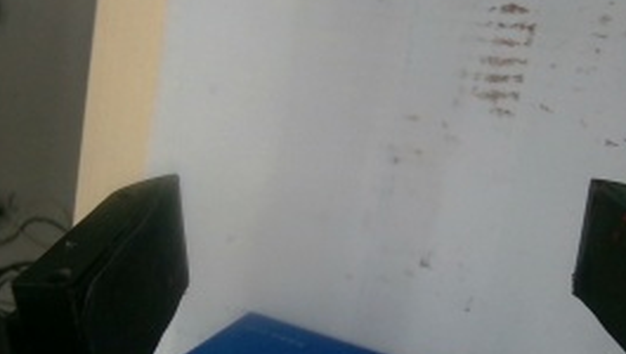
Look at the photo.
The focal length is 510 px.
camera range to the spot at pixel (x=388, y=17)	348 millimeters.
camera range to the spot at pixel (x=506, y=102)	329 millimeters.
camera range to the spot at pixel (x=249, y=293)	407 millimeters.
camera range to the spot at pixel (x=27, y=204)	1487 millimeters.
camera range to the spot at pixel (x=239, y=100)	398 millimeters.
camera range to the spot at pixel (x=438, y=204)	351 millimeters.
